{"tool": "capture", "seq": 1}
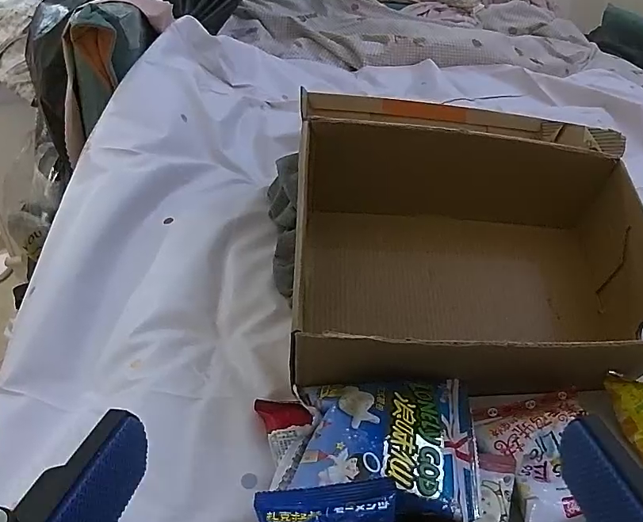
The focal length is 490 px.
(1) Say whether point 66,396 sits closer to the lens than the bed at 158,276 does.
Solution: Yes.
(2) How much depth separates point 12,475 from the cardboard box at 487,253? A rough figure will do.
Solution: Depth difference is 162 millimetres.
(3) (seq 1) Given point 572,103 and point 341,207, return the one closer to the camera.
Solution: point 341,207
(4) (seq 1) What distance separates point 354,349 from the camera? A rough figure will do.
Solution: Around 268 millimetres.
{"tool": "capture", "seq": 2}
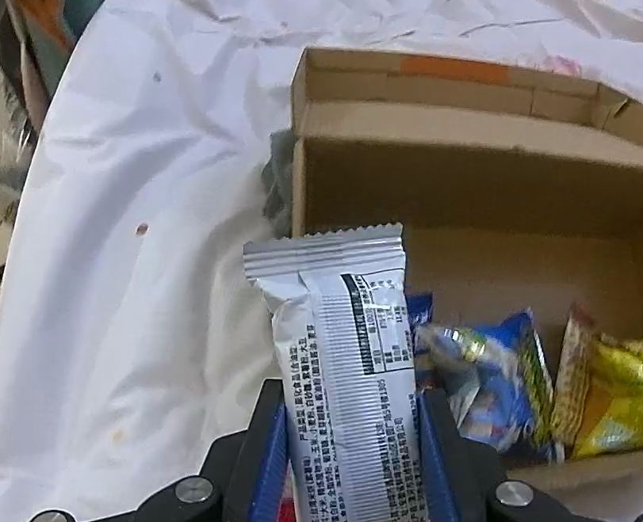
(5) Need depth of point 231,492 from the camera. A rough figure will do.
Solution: It's about 79 millimetres away.
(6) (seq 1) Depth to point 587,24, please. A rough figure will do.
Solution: Maybe 1579 millimetres.
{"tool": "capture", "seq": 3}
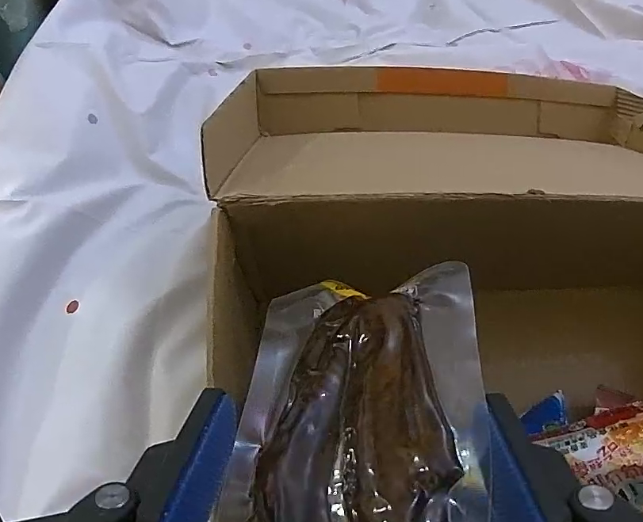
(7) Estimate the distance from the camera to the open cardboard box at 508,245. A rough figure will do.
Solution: Around 216 millimetres.
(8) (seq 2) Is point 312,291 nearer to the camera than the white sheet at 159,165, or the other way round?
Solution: Point 312,291, by the look of it.
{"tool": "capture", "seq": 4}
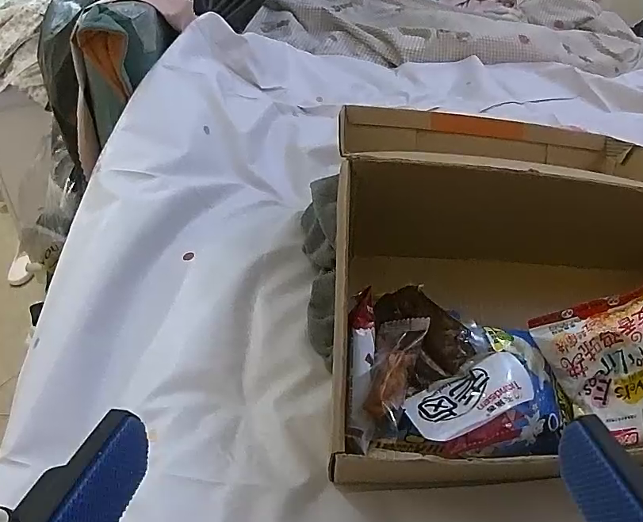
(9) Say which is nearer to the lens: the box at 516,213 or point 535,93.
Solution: The box at 516,213.
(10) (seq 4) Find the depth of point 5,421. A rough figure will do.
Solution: Around 827 millimetres.
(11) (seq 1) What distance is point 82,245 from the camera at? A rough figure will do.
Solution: Its depth is about 408 millimetres.
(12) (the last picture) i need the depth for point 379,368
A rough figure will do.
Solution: Estimated at 266 millimetres.
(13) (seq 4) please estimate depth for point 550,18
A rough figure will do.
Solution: I'd estimate 1055 millimetres.
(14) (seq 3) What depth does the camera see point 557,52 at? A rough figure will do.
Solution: I'd estimate 546 millimetres.
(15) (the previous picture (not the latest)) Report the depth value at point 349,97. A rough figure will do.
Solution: 331 millimetres, roughly.
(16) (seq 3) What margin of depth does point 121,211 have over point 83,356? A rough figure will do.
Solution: It's 81 millimetres deeper.
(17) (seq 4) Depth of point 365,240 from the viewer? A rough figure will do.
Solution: Roughly 364 millimetres.
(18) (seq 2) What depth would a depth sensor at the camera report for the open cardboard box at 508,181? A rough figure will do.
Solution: The camera is 286 millimetres from the open cardboard box at 508,181.
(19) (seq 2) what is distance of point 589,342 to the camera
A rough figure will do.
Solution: Point 589,342 sits about 306 millimetres away.
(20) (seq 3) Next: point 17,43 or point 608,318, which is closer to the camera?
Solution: It looks like point 608,318 is nearer.
